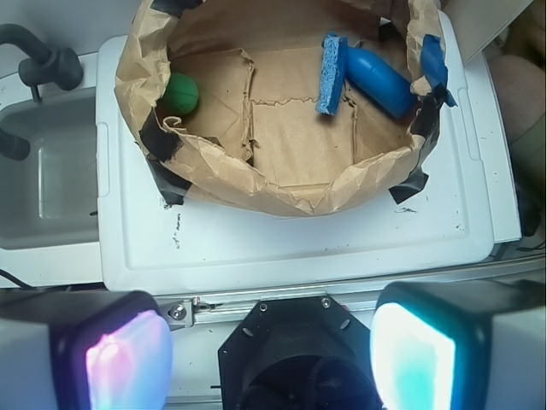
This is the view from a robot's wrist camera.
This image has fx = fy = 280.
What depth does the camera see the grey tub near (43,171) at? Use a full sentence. In camera coordinates, the grey tub near (43,171) has a depth of 360 mm.
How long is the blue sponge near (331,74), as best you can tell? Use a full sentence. The physical length of the blue sponge near (331,74) comes to roughly 72 mm.
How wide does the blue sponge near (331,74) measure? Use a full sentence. A grasp on the blue sponge near (331,74) requires a jaw opening of about 22 mm.
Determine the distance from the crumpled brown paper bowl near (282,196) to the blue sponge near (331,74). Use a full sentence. As the crow flies, the crumpled brown paper bowl near (282,196) to the blue sponge near (331,74) is 162 mm.
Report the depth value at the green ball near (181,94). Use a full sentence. The z-distance from the camera to the green ball near (181,94) is 265 mm.
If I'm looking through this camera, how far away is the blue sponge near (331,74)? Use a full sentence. The image puts the blue sponge near (331,74) at a depth of 257 mm.
